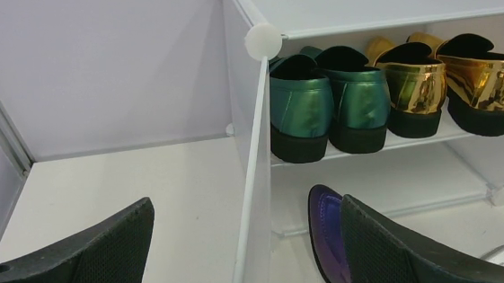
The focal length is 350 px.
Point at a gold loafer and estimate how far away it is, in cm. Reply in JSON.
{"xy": [485, 79], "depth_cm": 45.2}
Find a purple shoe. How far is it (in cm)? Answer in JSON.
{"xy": [325, 202], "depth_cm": 52.7}
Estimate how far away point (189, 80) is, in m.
0.70
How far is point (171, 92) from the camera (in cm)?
70.9
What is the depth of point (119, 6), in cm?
59.2
